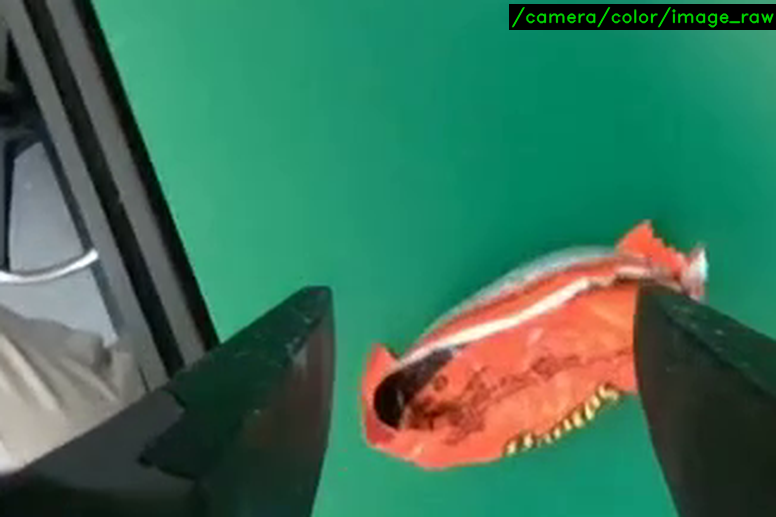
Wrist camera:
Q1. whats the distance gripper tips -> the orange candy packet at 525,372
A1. About 4.6cm straight-line.

